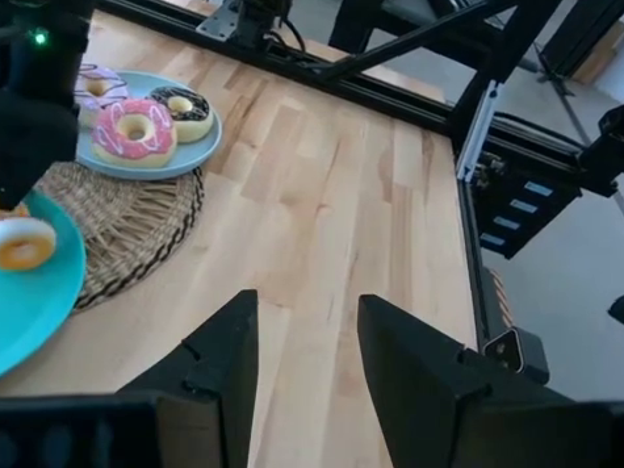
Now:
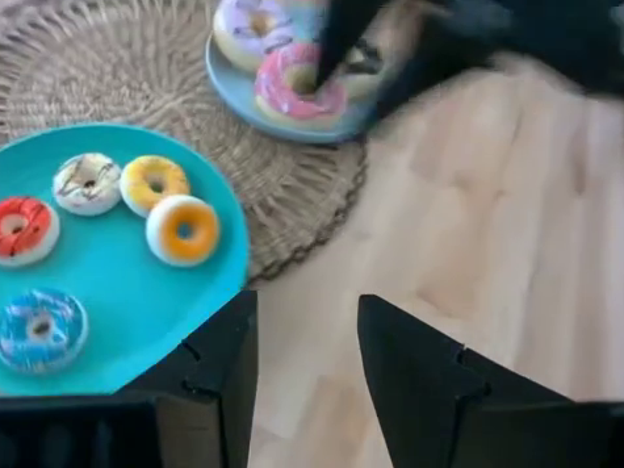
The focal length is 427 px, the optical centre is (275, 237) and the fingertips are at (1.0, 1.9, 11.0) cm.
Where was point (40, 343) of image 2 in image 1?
out of view
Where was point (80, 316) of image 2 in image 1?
out of view
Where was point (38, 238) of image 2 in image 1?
out of view
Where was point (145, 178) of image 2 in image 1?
out of view
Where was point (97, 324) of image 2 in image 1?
out of view
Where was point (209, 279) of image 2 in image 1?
[50, 296]
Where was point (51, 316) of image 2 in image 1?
out of view
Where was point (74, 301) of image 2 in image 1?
out of view
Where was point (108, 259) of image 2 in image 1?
out of view
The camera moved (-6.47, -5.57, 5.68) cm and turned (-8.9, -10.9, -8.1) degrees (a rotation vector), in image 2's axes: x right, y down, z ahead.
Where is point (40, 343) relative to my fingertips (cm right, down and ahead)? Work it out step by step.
Same point in image 1: out of view, so can't triangulate
Estimated depth ≈ 24.3 cm
Right of the camera ≈ -13.6 cm
Down from the camera ≈ 6.1 cm
Offset = (right, down, depth) − fingertips = (-13.6, 6.1, 24.3) − (1.0, 1.9, 11.0) = (-14.6, 4.2, 13.3) cm
Between the fingers? no
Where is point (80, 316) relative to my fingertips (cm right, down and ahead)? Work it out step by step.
Same point in image 1: out of view, so can't triangulate
Estimated depth ≈ 25.7 cm
Right of the camera = (x − centre x) × depth / focal length = (80 − 275) × 25.7 / 427 = -11.7 cm
Down from the camera = (y − centre y) × depth / focal length = (316 − 237) × 25.7 / 427 = 4.8 cm
Offset = (right, down, depth) − fingertips = (-11.7, 4.8, 25.7) − (1.0, 1.9, 11.0) = (-12.7, 2.9, 14.7) cm
Between the fingers? no
